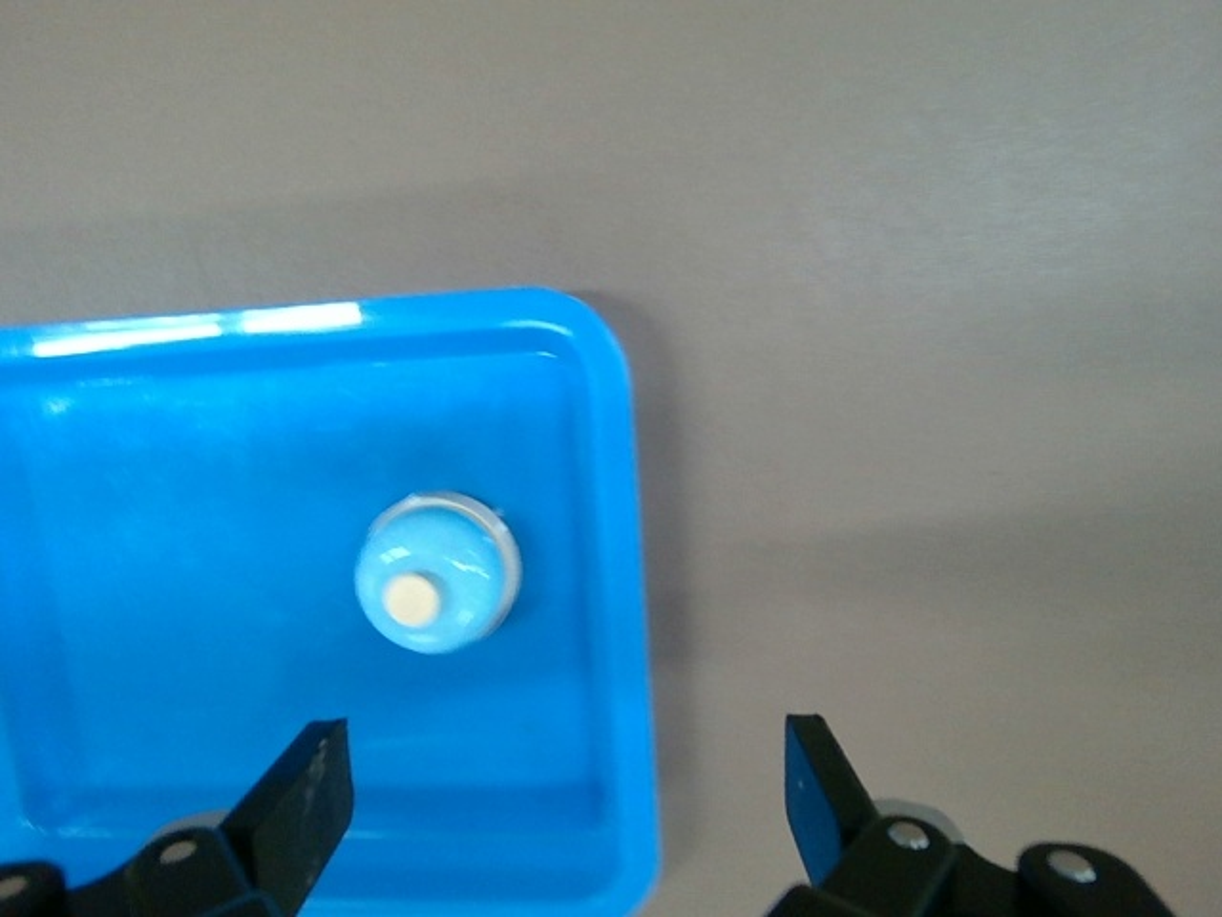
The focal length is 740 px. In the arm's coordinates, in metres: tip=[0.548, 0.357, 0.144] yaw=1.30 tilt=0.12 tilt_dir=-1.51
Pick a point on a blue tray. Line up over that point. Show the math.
Blue tray: pixel (201, 467)
Spot straight below the gripper: (619, 573)
Offset right in the image: about -0.183 m
Offset up in the image: about 0.034 m
Image right, in the arm's axes = (cos(yaw), sin(yaw)) = (cos(1.30), sin(1.30)) = (0.267, 0.964)
Image up, in the arm's axes = (-sin(yaw), cos(yaw)) = (-0.964, 0.267)
Move = offset right * image right + offset up * image up = -0.183 * (0.267, 0.964) + 0.034 * (-0.964, 0.267) = (-0.082, -0.167) m
Goal = tip + move = (0.548, 0.357) + (-0.082, -0.167) = (0.466, 0.190) m
Length of the move = sqrt((-0.082)^2 + (-0.167)^2) = 0.186 m
Lined up to begin with (within 0.02 m)? 0.186 >= 0.02, so no
